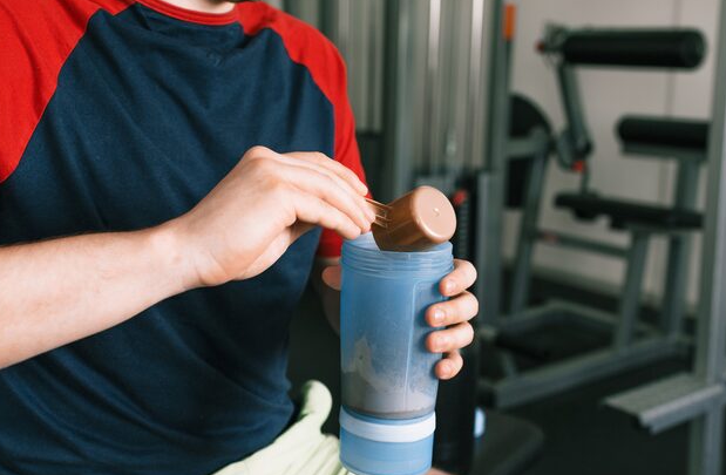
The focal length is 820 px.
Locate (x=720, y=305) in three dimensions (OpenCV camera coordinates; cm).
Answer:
(83, 16, 186)

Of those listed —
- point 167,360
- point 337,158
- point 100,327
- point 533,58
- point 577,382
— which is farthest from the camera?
point 533,58

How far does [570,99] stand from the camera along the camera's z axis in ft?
10.9

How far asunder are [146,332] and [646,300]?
355 cm

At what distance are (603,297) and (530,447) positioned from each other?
2853 millimetres

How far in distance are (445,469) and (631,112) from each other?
3028mm

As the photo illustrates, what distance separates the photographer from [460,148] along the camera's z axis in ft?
10.0

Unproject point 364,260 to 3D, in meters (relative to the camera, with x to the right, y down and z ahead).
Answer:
(0.00, 0.02, 0.70)

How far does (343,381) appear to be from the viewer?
0.76m

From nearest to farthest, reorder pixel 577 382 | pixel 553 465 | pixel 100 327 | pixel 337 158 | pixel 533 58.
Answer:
pixel 100 327, pixel 337 158, pixel 553 465, pixel 577 382, pixel 533 58

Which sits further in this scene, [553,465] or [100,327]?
[553,465]

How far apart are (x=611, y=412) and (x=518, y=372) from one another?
0.42 meters

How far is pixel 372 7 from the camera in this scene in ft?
10.6

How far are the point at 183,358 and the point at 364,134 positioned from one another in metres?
1.33

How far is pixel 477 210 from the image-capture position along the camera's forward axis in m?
1.94

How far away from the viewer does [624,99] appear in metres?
3.91

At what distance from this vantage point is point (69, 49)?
89 cm

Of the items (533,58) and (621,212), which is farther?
(533,58)

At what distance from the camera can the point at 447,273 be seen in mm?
714

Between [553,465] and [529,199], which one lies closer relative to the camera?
[553,465]

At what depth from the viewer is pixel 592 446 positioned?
2.56 m

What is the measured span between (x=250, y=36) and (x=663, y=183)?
125 inches

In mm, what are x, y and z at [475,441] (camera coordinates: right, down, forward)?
(194, 352, 1406)
